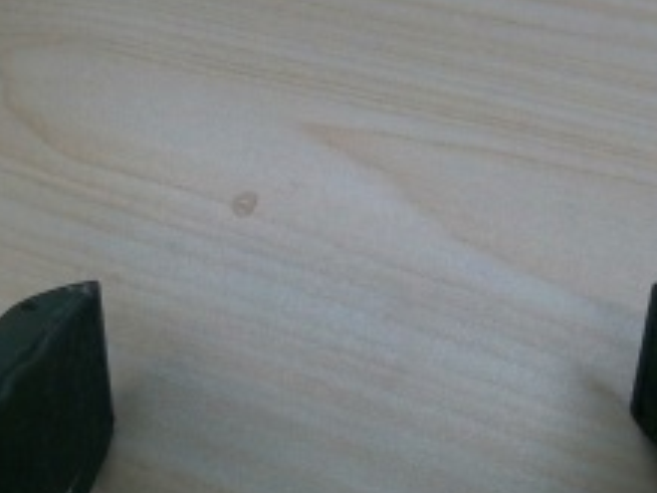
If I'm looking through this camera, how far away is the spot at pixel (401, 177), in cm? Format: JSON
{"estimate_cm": 12.4}
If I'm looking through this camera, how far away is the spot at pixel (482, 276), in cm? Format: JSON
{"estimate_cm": 11.3}
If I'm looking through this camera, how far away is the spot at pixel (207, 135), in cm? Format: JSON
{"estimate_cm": 12.9}
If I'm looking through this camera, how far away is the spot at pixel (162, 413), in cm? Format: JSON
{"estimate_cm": 10.0}
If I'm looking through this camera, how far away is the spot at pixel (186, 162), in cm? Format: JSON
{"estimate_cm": 12.5}
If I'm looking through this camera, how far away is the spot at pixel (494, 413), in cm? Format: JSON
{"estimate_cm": 10.1}
